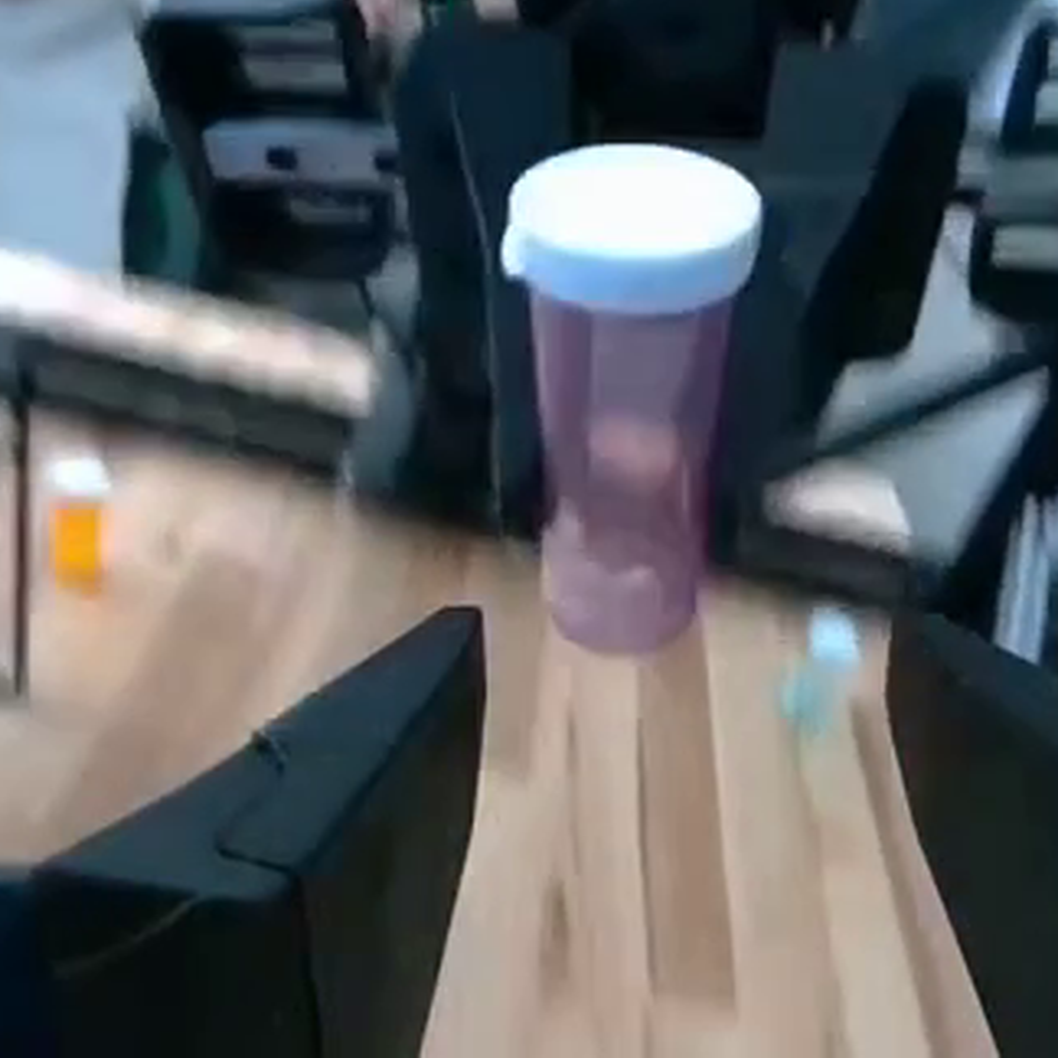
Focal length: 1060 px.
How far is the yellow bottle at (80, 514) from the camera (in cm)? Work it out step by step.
Real size ≈ 6.9 cm
Edge pixels: (80, 458), (80, 586)
Apparent size = 586 - 458 = 128 px
Depth = focal length · real size / apparent size = 1060 · 6.9 / 128 = 57.1 cm
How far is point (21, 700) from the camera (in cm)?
47.7
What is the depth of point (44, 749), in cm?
45.9
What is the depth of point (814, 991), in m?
0.468
